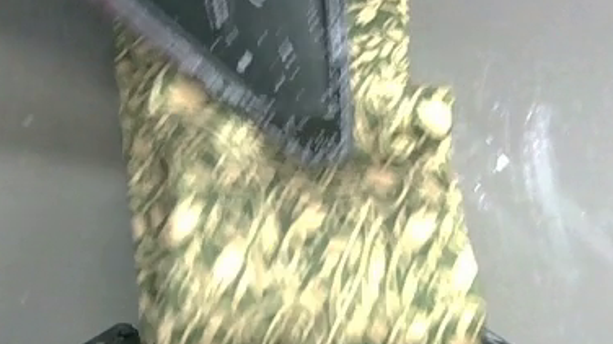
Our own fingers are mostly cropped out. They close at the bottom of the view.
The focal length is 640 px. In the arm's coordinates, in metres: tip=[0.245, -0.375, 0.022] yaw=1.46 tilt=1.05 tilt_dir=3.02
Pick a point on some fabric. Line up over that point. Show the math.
Fabric: pixel (312, 305)
Where the gripper would land: (294, 340)
Gap right in the image ≈ 0.002 m
Gap up in the image ≈ 0.005 m
Image right, in the arm's axes = (cos(yaw), sin(yaw)) = (cos(1.46), sin(1.46)) = (0.111, 0.994)
Image up, in the arm's axes = (-sin(yaw), cos(yaw)) = (-0.994, 0.111)
Move = gap right × image right + gap up × image up = 0.002 × (0.111, 0.994) + 0.005 × (-0.994, 0.111) = (-0.005, 0.003) m
Target = tip + move = (0.245, -0.375) + (-0.005, 0.003) = (0.240, -0.372) m
Distance to move = √((-0.005)² + 0.003²) = 0.006 m
Lined up before the move (within 0.02 m)? 0.006 < 0.02, so yes
